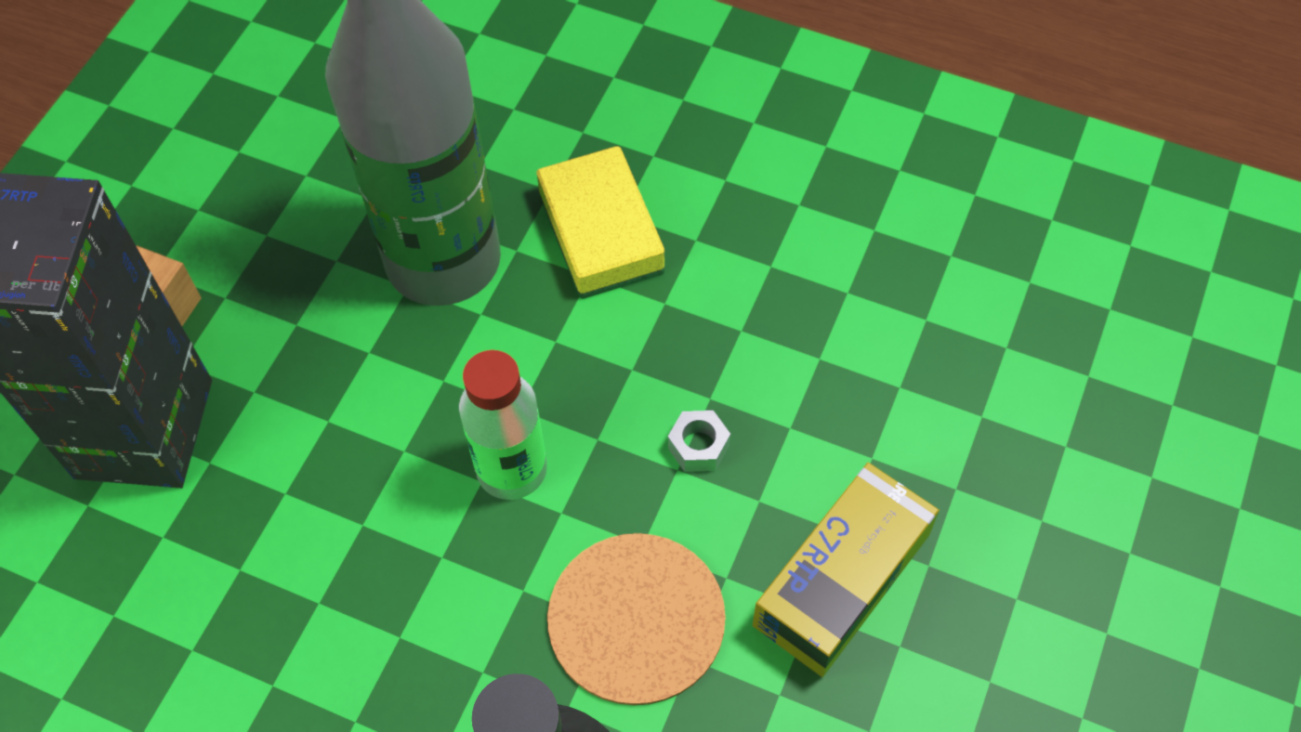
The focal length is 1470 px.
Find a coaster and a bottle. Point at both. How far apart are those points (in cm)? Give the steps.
Coaster: pixel (637, 619), depth ≈ 83.4 cm
Bottle: pixel (502, 426), depth ≈ 79.9 cm
Gap across the image ≈ 13.2 cm
Depth gap = 83.4 - 79.9 = 3.5 cm
Straight-line distance = sqrt(gap across the image^2 + depth gap^2) = sqrt(13.2^2 + 3.5^2) = 13.7 cm
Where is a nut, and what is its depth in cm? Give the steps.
Pixel: (699, 425)
Edges: (668, 441), (729, 441)
Apparent size = 729 - 668 = 61 px
Physical size ≈ 3.6 cm
Distance = focal length * physical size / apparent size = 1470 * 3.6 / 61 = 86.8 cm
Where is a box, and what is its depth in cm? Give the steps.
Pixel: (844, 568)
Edges: (783, 648), (904, 487)
Apparent size = sqrt((904 - 783)^2 + (648 - 487)^2) = 201 px
Physical size ≈ 11.4 cm
Distance = focal length * physical size / apparent size = 1470 * 11.4 / 201 = 83.4 cm
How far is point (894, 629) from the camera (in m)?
0.834
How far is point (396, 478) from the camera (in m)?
0.883
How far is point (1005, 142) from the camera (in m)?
0.999
